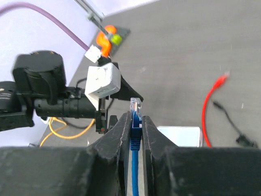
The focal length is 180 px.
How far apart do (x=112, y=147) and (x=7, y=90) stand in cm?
29.9

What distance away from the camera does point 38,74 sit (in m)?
0.252

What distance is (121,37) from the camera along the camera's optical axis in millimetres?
705

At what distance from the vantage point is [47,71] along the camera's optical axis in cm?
25.6

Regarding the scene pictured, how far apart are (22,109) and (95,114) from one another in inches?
4.63

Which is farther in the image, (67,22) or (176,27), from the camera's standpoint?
(67,22)

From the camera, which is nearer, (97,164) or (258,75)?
(97,164)

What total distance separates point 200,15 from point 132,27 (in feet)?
0.934

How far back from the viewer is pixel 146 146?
84 millimetres

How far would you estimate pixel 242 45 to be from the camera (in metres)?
0.386

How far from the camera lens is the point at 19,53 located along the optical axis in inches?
29.30

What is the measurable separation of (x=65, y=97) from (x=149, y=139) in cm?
25.1

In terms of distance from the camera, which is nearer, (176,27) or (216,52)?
(216,52)

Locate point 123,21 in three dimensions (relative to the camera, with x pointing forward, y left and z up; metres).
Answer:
(0.777, 0.031, 0.334)

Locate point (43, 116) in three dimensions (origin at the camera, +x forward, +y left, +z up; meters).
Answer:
(0.326, 0.157, -0.034)

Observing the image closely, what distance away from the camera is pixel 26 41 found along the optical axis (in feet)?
2.477

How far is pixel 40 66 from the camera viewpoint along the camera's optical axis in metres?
0.257
